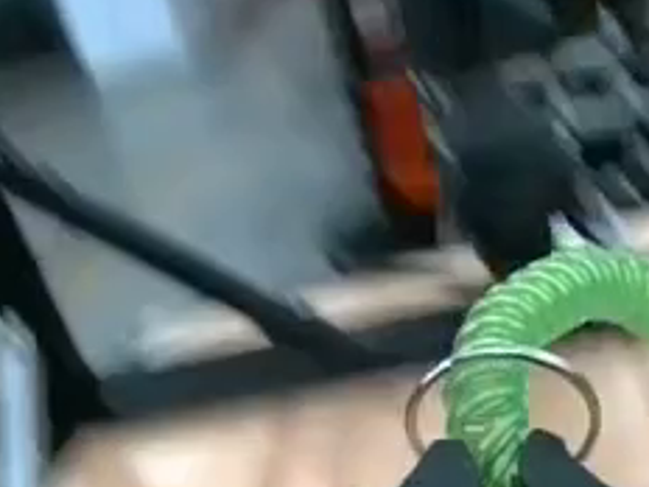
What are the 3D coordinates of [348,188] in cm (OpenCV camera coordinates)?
(9.1, -18.6, 318.2)

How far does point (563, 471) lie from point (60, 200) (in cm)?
58.2

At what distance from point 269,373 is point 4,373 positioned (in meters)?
0.19

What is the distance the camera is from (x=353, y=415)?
620mm

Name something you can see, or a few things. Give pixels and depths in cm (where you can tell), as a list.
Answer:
- green spring keychain [636, 368]: 56.9 cm
- metal ring [499, 407]

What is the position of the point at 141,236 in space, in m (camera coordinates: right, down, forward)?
(-0.125, -0.004, 0.638)

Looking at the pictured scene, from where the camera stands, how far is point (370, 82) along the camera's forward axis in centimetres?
260.3

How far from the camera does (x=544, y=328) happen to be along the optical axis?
10.5 centimetres

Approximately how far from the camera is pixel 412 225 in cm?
274.8

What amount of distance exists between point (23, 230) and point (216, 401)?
0.599 feet

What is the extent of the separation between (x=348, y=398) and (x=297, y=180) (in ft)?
9.15

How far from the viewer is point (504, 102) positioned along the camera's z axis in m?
0.58

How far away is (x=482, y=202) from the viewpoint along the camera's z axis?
605 millimetres

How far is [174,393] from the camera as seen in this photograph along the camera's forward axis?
69.5 centimetres

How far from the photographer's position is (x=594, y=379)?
574 mm
